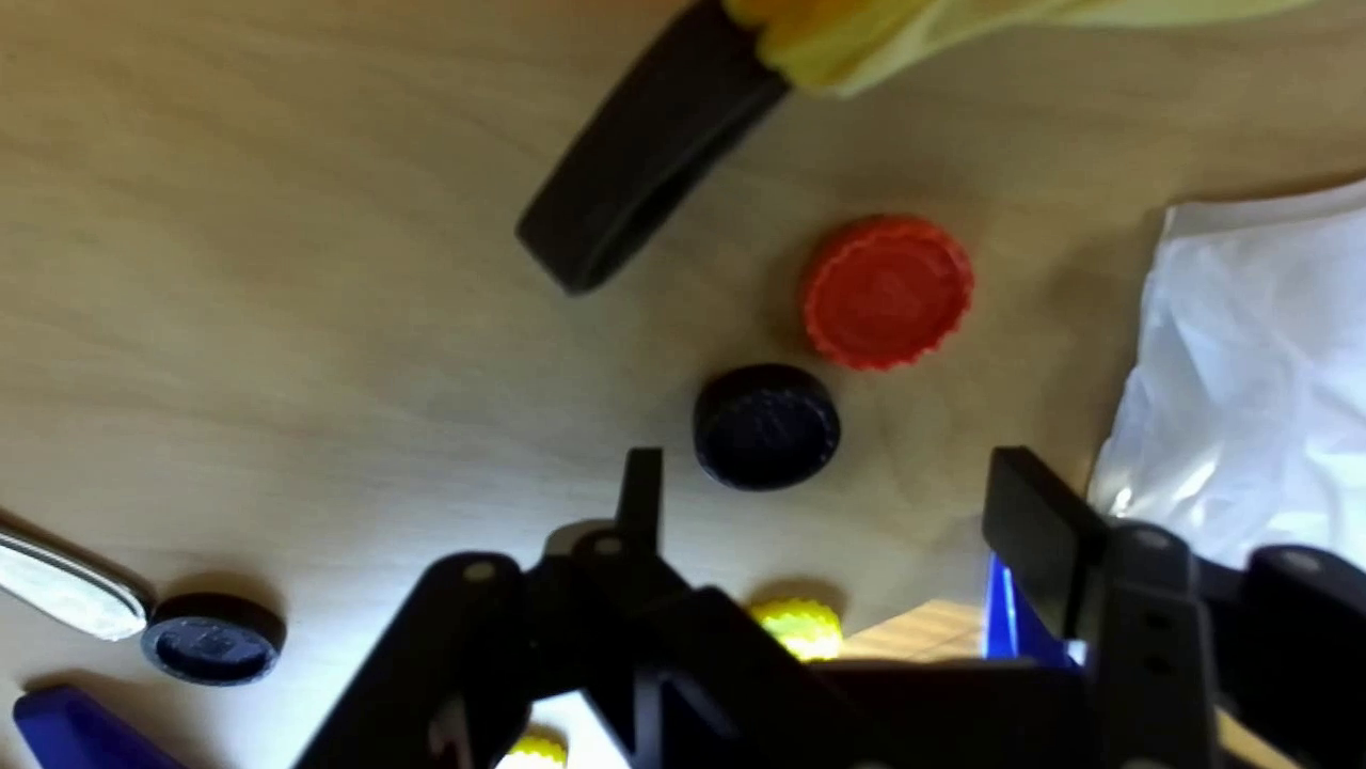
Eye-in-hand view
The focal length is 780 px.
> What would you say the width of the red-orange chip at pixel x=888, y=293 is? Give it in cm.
3.3
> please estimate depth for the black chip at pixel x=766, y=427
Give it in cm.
16.3
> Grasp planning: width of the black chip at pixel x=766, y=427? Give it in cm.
3.0
